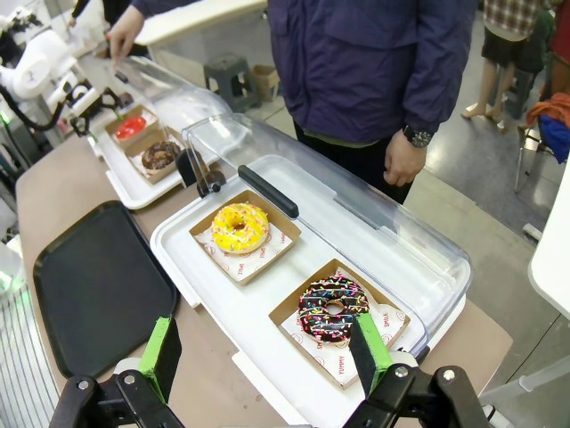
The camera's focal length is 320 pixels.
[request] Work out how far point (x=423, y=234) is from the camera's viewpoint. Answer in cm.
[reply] 47.0 cm
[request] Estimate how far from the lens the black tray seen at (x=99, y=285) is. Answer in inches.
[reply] 20.3 in
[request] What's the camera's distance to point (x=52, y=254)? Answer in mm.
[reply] 578 mm
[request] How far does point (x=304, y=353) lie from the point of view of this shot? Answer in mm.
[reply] 398 mm
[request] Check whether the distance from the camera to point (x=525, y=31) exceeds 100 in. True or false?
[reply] false
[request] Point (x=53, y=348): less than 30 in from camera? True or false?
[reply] true
